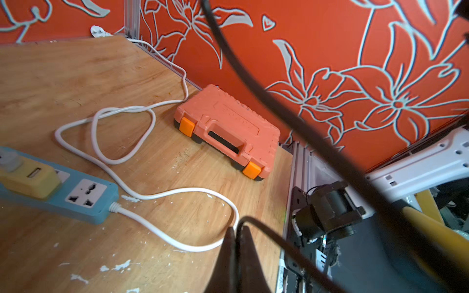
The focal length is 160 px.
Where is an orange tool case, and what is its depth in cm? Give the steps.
Pixel: (225, 129)
Endpoints: (186, 101), (274, 159)
Span in pixels = √((274 - 186)² + (159 - 101)²) = 105 px
Physical span ≈ 26.3 cm
Depth = focal length × physical span / span in pixels = 160 × 26.3 / 105 = 40.1 cm
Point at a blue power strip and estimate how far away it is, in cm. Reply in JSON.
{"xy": [84, 197], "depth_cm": 22.8}
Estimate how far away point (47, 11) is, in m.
0.407
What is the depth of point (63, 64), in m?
0.388
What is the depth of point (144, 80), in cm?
47.6
